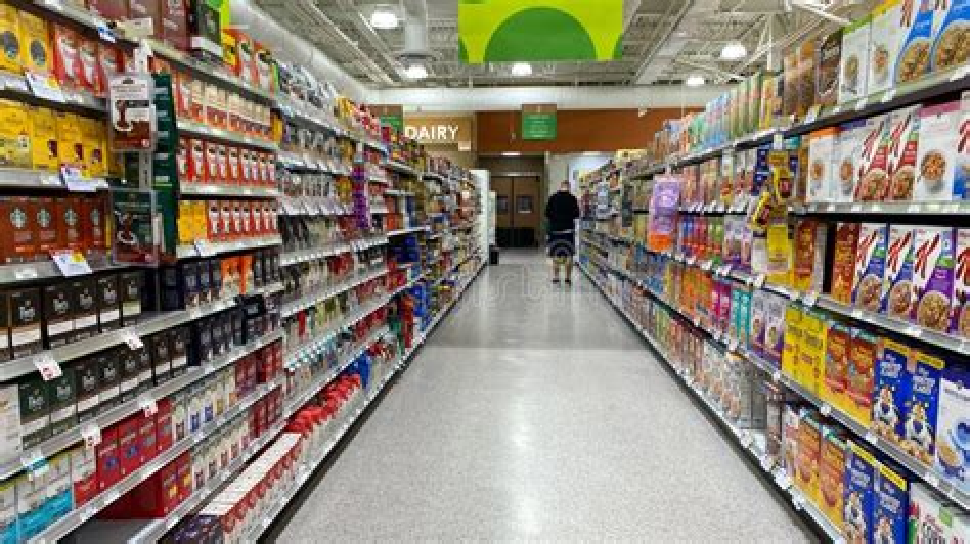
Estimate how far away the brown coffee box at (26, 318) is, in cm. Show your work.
Edges: (25, 288), (27, 354)
True span: about 17.5 cm
Span in the image = sqrt((27 - 25)^2 + (354 - 288)^2) = 66 px
Focal length: about 610 px
Depth = focal length * true span / span in the image = 610 * 17.5 / 66 = 161.7 cm
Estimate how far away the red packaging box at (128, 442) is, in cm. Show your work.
Edges: (128, 418), (130, 473)
True span: about 18.1 cm
Span in the image = sqrt((130 - 128)^2 + (473 - 418)^2) = 55 px
Depth = focal length * true span / span in the image = 610 * 18.1 / 55 = 200.7 cm
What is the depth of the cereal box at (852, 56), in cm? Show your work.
Edges: (856, 23), (851, 101)
True span: about 32.0 cm
Span in the image = sqrt((856 - 851)^2 + (101 - 23)^2) = 78 px
Depth = focal length * true span / span in the image = 610 * 32.0 / 78 = 250.3 cm
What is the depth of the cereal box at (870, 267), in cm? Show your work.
Edges: (873, 223), (867, 309)
True span: about 33.8 cm
Span in the image = sqrt((873 - 867)^2 + (309 - 223)^2) = 86 px
Depth = focal length * true span / span in the image = 610 * 33.8 / 86 = 239.7 cm
